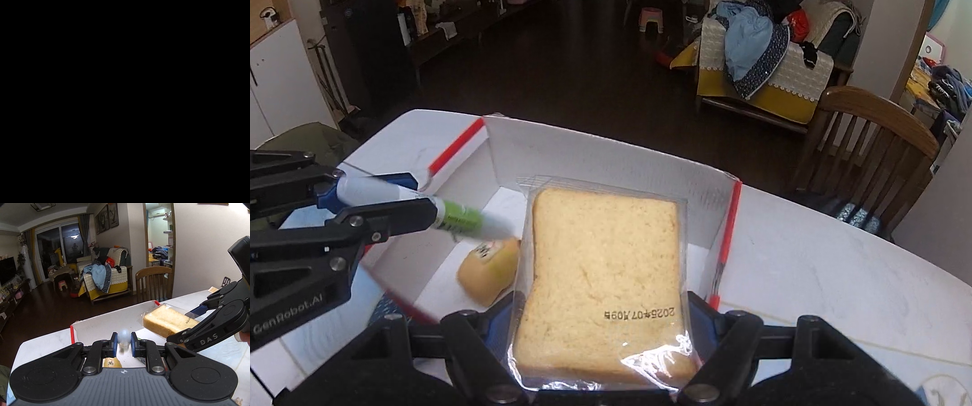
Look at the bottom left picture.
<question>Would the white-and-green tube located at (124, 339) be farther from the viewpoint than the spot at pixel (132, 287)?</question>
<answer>No</answer>
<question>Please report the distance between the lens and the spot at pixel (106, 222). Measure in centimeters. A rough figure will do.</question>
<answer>232 cm</answer>
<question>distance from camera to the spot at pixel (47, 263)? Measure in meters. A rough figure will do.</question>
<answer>3.59 m</answer>
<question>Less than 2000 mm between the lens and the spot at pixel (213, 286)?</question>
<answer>Yes</answer>
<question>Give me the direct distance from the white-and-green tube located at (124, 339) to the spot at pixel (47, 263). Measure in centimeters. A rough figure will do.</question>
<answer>485 cm</answer>
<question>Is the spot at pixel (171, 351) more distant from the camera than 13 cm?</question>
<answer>No</answer>
